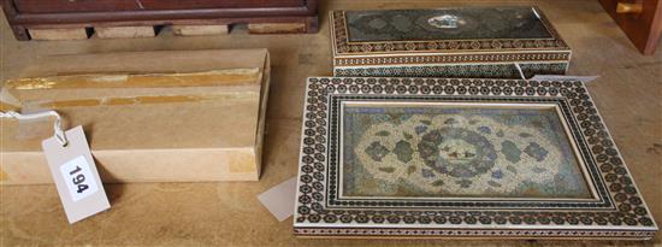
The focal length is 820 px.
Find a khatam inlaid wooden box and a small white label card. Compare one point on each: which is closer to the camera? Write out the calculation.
Khatam inlaid wooden box: pixel (448, 42), depth ≈ 77.2 cm
Small white label card: pixel (76, 176), depth ≈ 68.0 cm
Compare the depths: 68.0 < 77.2
Answer: small white label card
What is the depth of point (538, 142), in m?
0.711
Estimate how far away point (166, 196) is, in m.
0.706
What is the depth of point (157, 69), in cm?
77.4
